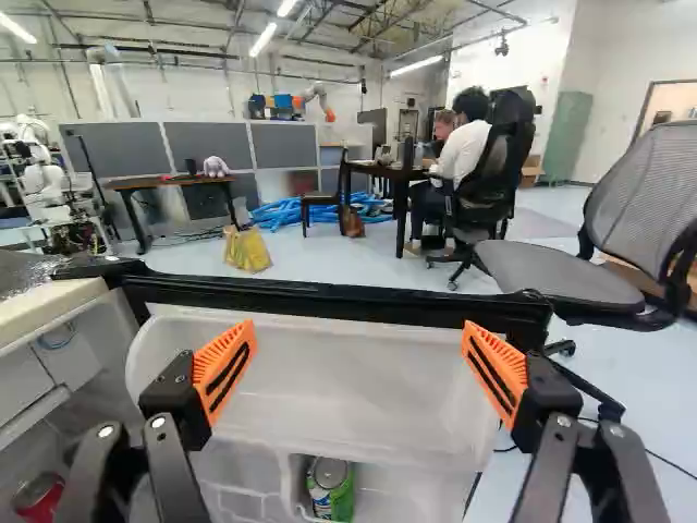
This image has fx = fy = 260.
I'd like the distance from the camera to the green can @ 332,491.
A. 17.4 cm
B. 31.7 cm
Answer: B
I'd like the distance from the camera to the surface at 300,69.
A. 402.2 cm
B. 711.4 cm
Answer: B
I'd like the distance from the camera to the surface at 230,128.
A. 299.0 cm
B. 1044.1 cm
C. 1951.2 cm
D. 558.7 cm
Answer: A
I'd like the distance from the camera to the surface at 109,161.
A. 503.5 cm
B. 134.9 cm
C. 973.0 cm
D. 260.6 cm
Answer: D
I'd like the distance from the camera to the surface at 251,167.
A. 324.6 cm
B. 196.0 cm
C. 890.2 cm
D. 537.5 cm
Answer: A
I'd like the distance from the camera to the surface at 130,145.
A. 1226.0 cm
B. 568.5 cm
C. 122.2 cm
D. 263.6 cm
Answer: D
